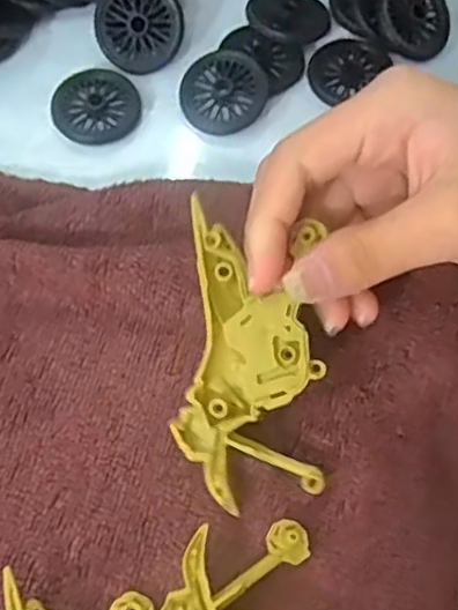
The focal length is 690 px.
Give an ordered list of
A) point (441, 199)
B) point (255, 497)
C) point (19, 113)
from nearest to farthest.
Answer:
point (441, 199) < point (255, 497) < point (19, 113)

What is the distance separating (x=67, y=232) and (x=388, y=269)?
123mm

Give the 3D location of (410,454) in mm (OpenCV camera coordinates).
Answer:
(65, 54, 248)

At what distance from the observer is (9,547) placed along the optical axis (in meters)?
0.227

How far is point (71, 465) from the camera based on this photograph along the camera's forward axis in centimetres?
24.1

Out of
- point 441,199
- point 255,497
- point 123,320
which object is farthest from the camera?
point 123,320

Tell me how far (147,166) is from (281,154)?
0.295ft

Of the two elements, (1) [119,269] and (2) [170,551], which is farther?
(1) [119,269]

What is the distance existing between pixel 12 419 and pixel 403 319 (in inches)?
5.90

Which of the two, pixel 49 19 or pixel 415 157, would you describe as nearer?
pixel 415 157

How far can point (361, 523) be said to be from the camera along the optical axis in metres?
0.234

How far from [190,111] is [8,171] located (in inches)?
3.25

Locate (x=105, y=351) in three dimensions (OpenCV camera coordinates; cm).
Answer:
(-4.7, 1.8, 26.0)

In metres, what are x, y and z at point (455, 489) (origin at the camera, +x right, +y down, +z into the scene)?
(0.083, 0.068, 0.253)

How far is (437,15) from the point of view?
332 mm

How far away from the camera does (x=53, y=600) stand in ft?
0.722

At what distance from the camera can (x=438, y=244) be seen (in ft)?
0.719

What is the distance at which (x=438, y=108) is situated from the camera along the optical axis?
8.76 inches

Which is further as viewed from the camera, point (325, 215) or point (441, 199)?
point (325, 215)

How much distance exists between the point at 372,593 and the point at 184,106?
8.37 inches

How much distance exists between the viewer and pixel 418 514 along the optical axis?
241 millimetres

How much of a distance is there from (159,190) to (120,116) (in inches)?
2.02

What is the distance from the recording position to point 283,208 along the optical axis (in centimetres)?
23.0
